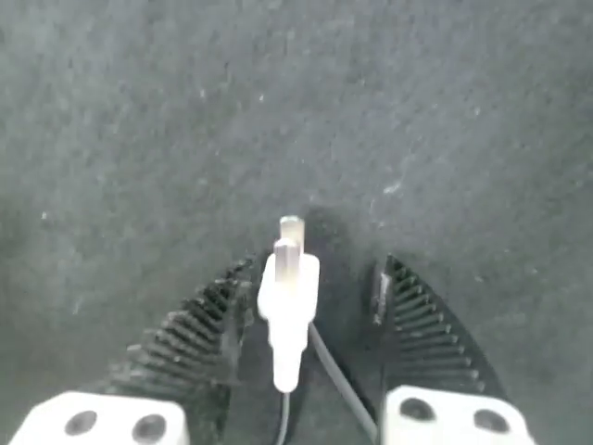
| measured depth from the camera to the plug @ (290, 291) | 0.110 m |
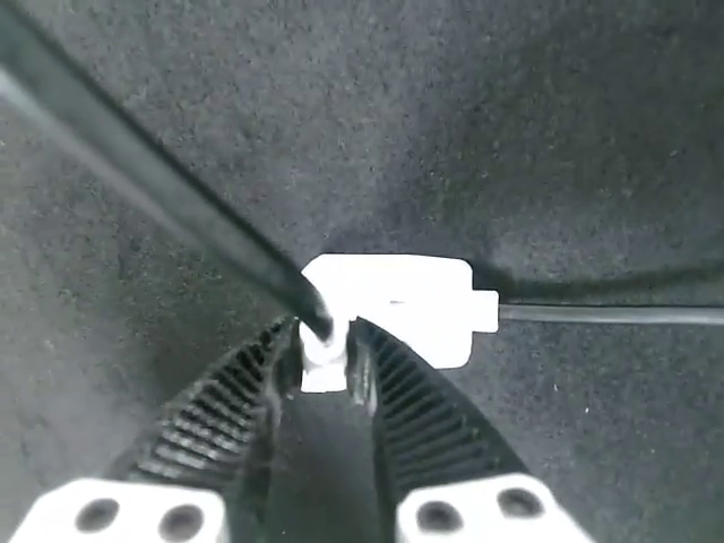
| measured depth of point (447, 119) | 0.137 m |
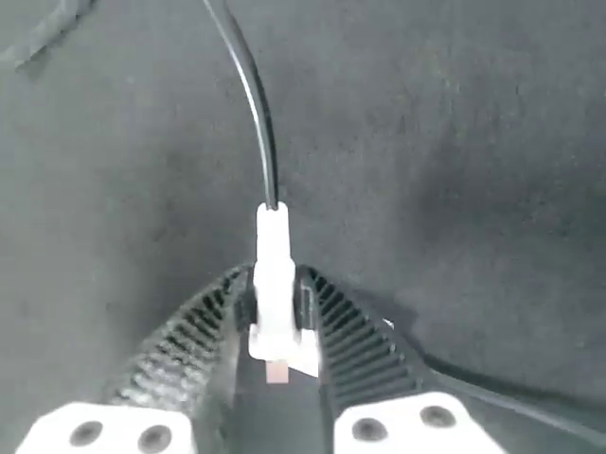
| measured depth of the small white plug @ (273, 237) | 0.126 m |
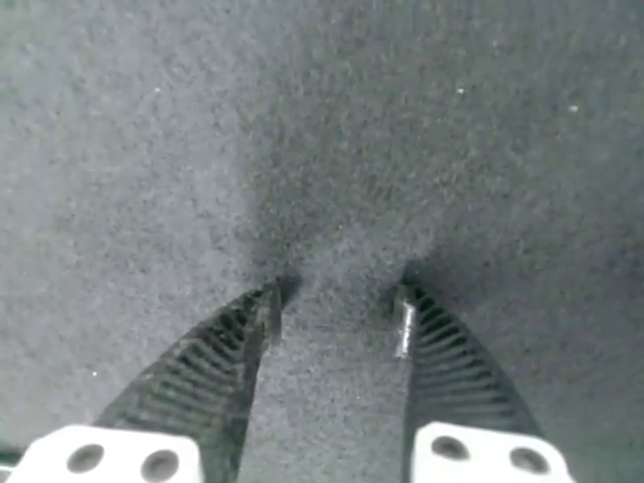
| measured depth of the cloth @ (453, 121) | 0.104 m |
